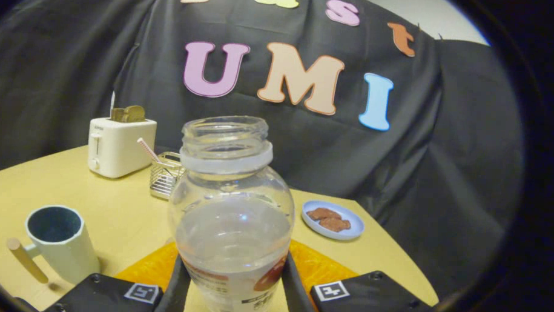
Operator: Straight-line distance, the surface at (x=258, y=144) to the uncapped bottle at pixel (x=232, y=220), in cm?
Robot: My estimate is 3.9 centimeters.
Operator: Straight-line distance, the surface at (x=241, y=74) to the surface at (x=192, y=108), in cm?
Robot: My estimate is 28.1 centimeters.
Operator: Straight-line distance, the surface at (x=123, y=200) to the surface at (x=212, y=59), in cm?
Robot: My estimate is 77.1 centimeters.
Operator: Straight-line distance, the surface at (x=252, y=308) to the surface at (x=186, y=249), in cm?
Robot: My estimate is 8.0 centimeters.
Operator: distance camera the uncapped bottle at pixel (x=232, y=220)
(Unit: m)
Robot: Somewhere near 0.078 meters.
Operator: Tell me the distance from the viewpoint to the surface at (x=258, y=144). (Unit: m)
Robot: Estimated at 0.085 meters.
